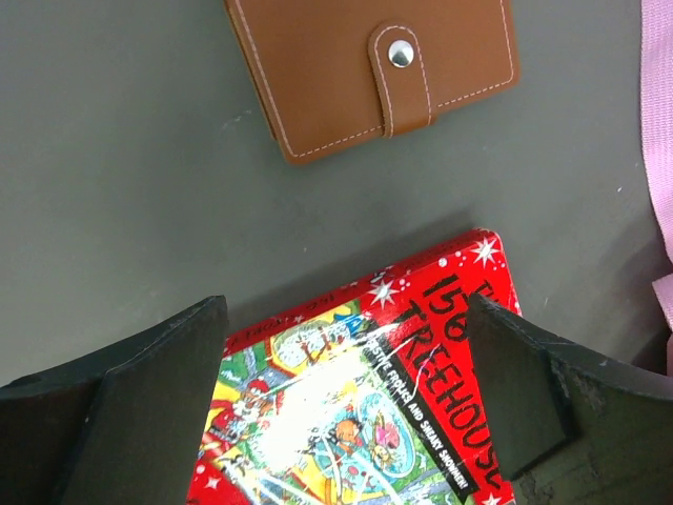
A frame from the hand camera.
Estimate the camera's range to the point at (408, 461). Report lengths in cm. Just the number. 18.8
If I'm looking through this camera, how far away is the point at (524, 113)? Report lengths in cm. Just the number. 18.7
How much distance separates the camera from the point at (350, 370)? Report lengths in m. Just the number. 0.174
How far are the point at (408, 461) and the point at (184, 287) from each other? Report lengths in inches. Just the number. 5.0
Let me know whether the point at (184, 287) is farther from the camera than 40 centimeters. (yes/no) No
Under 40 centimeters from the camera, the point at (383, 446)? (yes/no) Yes
